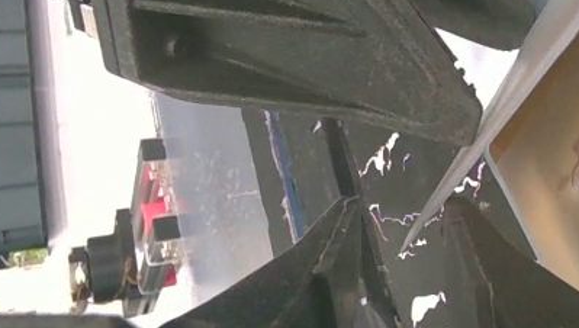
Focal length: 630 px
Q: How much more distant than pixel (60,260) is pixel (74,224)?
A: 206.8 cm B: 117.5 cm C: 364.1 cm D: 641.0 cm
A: B
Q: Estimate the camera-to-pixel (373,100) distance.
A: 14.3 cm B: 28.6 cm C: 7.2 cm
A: A
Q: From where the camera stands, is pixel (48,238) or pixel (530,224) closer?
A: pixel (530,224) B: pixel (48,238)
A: A
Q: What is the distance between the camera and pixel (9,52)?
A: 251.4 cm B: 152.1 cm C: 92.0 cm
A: A
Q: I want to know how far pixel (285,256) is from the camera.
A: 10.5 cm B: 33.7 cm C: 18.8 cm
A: A
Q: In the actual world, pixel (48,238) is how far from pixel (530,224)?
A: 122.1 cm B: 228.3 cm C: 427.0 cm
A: B
